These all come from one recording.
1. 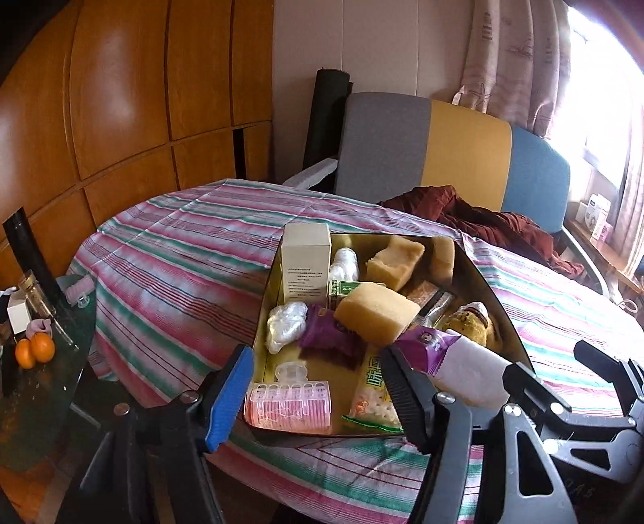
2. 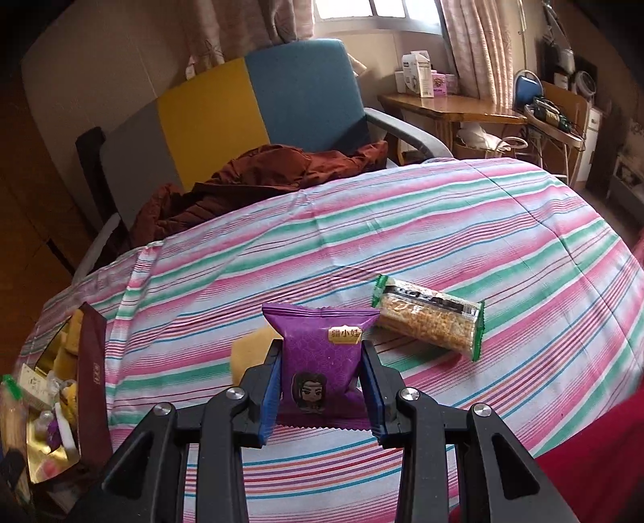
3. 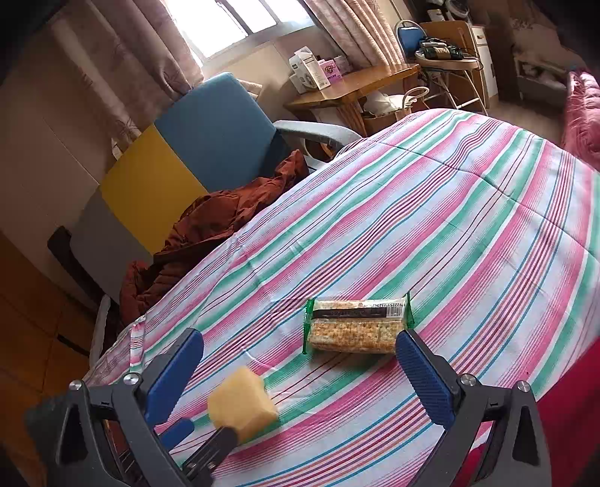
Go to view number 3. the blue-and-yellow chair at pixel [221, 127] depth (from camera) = 29.7 in
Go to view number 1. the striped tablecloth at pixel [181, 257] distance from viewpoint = 15.7 in
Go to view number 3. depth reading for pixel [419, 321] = 7.3 in
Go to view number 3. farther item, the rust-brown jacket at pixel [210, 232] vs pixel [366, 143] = The rust-brown jacket at pixel [210, 232]
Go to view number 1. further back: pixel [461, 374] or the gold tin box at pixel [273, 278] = The gold tin box at pixel [273, 278]
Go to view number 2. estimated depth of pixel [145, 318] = 11.3 in
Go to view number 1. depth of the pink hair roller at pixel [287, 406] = 6.9 in
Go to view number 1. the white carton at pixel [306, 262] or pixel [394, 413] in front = Pixel [394, 413]
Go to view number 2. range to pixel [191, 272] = 13.0 in
